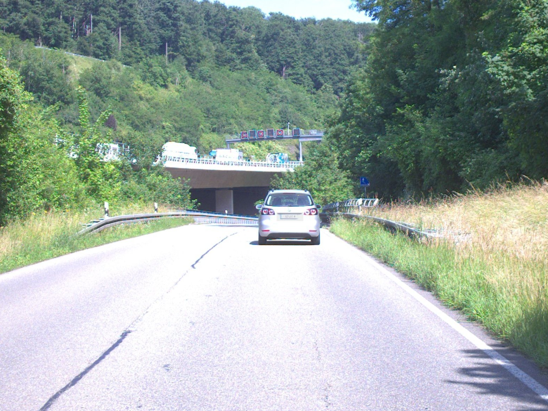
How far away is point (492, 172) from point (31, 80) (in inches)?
933

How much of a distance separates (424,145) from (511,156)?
7.20 meters

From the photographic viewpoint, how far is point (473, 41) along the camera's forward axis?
53.4m

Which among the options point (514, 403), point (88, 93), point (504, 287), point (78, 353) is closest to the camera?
point (514, 403)

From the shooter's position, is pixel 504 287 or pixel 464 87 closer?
pixel 504 287

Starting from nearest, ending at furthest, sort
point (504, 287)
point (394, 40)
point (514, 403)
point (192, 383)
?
point (514, 403)
point (192, 383)
point (504, 287)
point (394, 40)

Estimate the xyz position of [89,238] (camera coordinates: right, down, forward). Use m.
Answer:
(-4.92, 0.87, 32.06)

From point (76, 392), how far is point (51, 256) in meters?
17.2

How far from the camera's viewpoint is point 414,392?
9.10 m

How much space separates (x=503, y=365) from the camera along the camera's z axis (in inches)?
414

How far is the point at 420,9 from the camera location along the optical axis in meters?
69.1

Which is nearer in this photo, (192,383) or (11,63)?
(192,383)

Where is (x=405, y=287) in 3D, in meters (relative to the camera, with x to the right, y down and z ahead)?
(2.03, 1.25, 18.49)

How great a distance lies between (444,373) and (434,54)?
51989 millimetres

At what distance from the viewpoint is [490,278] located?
47.9ft

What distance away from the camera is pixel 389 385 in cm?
947

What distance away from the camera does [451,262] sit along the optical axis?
17469 mm

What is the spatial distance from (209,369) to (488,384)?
2346 mm

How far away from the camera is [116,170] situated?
68.6 m

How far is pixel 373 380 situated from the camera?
9610mm

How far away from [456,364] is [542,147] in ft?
96.2

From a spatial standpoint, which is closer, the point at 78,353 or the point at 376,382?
the point at 376,382

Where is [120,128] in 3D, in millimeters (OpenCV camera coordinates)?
(-8055, -4035, 63412)
